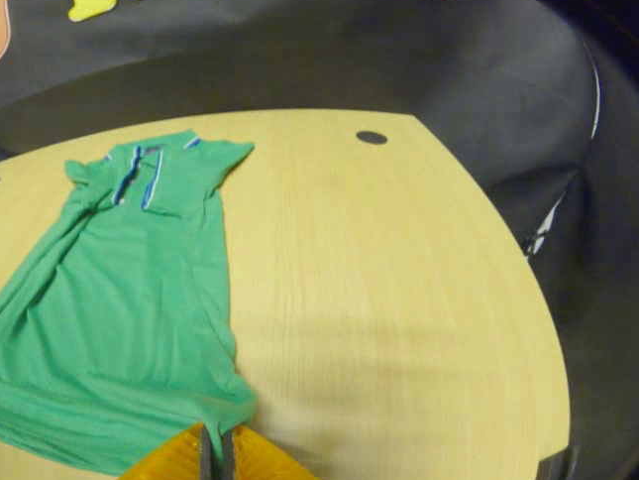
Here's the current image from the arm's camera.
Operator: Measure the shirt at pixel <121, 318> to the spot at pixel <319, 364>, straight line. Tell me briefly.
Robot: My estimate is 18.3 cm.
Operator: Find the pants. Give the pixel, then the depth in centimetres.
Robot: I don't see any pants in this image.
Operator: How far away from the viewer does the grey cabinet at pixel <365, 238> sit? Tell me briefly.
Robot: I don't see a grey cabinet.
